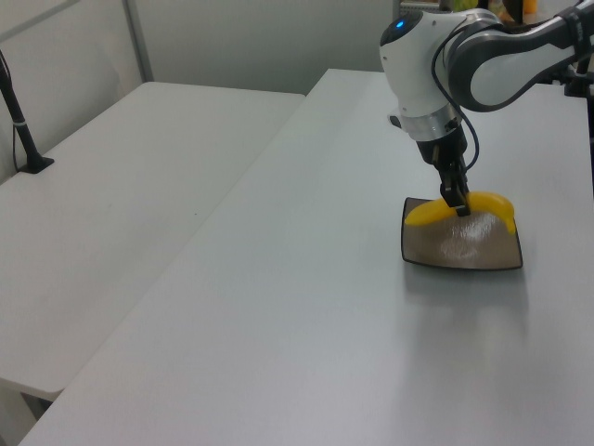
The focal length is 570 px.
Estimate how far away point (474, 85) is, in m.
0.737
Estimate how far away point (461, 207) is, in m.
0.982
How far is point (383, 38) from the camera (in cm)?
82.8
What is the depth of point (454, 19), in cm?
80.6
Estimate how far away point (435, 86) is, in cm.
83.7
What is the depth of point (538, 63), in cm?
73.0
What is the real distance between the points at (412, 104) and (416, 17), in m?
0.125
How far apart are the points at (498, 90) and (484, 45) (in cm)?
6.1
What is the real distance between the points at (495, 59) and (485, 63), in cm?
1.2
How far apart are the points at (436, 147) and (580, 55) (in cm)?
24.5
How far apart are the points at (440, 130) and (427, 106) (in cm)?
4.7
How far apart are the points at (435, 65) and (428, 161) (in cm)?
17.1
